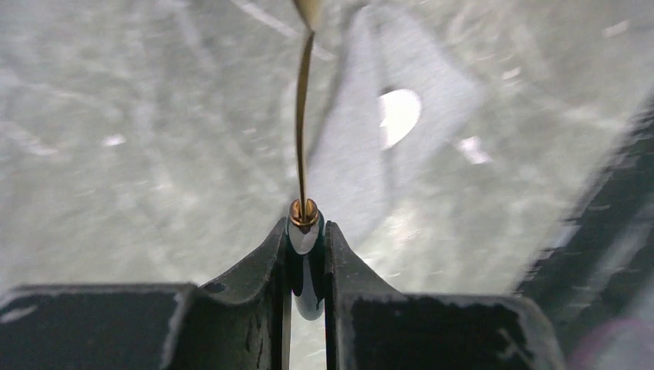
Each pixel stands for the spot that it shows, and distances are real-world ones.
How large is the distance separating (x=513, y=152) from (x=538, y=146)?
1.03 inches

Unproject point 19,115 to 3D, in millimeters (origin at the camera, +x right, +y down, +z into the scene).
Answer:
(-303, -71, 326)

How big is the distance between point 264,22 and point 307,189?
0.538 ft

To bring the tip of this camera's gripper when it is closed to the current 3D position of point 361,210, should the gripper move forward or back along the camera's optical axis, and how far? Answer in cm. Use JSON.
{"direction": "forward", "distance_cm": 16.1}

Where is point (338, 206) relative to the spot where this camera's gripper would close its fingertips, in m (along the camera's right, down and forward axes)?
(0.018, 0.001, 0.158)

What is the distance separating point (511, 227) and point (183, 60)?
0.37m

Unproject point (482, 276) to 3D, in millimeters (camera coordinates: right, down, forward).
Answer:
(166, 95, 352)

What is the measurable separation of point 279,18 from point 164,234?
0.24 metres

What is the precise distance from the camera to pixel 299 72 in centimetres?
32.1

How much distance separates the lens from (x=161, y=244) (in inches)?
13.58

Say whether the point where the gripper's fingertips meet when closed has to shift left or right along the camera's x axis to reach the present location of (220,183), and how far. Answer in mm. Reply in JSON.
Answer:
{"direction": "left", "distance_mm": 101}

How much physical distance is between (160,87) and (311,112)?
5.90 inches

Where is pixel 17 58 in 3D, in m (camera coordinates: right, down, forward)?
(-0.298, -0.125, 0.319)

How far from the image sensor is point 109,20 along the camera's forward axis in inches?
12.37

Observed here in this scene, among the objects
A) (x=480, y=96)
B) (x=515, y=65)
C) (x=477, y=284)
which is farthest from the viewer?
(x=477, y=284)

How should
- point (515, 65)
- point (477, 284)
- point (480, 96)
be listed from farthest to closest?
point (477, 284) → point (515, 65) → point (480, 96)

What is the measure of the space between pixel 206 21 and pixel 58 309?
0.34 metres

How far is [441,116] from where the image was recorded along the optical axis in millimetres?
307

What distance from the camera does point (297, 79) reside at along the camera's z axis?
1.058 feet

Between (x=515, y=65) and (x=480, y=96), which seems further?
(x=515, y=65)

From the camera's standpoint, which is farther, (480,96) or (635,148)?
(635,148)

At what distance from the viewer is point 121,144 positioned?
0.33 m

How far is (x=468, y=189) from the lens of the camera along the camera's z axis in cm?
33.9

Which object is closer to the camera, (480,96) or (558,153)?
(480,96)

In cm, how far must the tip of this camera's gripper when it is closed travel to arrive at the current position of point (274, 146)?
19.7

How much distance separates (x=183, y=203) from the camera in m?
0.34

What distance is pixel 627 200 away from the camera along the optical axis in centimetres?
33.8
